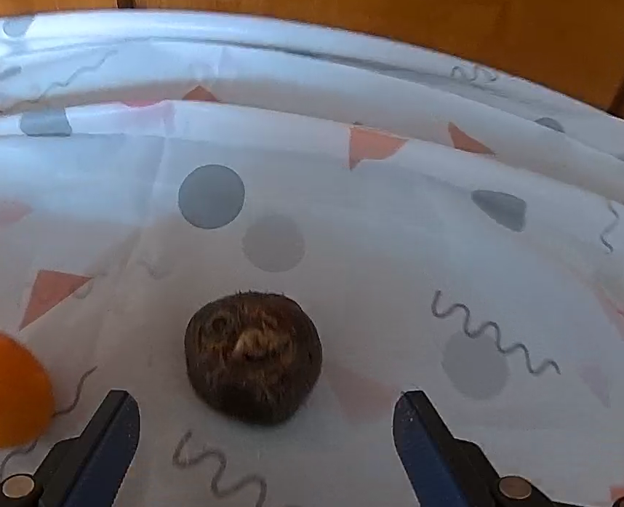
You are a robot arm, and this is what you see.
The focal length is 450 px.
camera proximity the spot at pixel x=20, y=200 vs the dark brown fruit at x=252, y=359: The dark brown fruit at x=252, y=359
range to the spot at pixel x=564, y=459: 14.7 centimetres
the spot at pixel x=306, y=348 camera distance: 14.2 centimetres
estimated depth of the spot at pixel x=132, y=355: 15.3 centimetres
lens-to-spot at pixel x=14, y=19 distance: 25.9 centimetres
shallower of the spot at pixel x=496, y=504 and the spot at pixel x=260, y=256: The spot at pixel x=496, y=504
